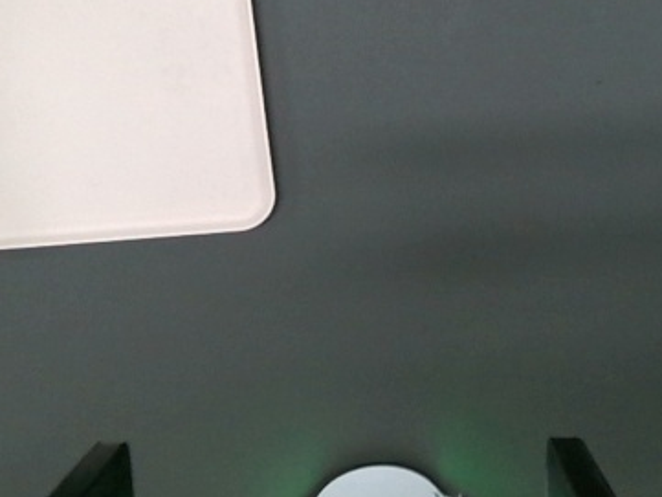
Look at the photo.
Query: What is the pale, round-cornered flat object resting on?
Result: It is resting on a dark grey surface.
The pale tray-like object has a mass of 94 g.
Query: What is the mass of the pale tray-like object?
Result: Its mass is 94 g.
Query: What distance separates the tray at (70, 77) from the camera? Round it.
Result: 0.59 meters.
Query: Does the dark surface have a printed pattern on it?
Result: No, it looks plain, with only soft shading and a faint green glow.
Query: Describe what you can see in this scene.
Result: A pale pinkish-white flat object with a rounded corner and a raised rim, like a tray, lies on a dark grey surface and is partly out of view. Two dark gripper fingers show at the bottom corners. Between them, the rounded top of a white object pokes into view, with a faint green glow on the surface around it.
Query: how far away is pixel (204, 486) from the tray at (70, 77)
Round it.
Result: 0.42 meters.
